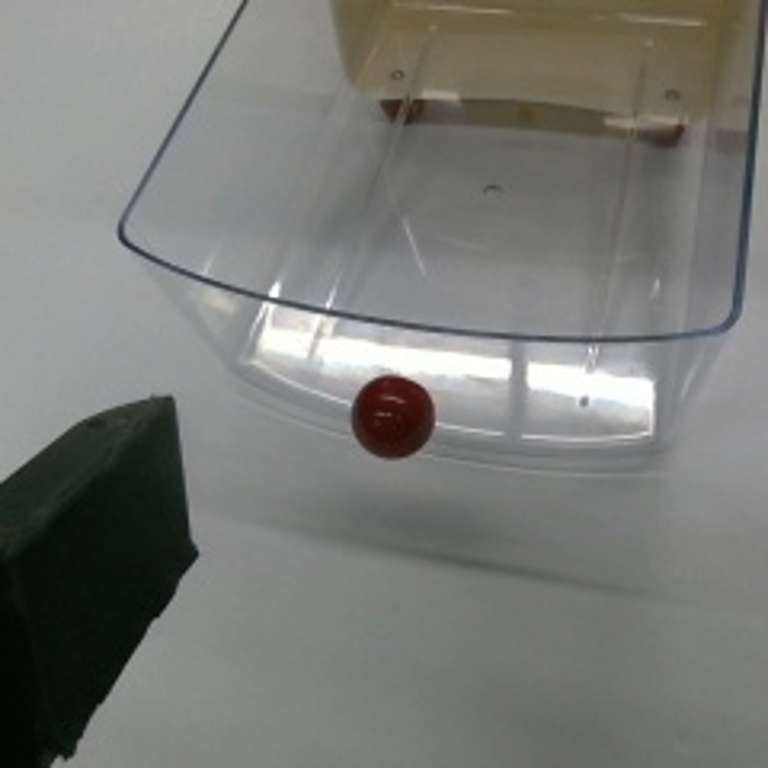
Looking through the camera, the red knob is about 14 cm away.
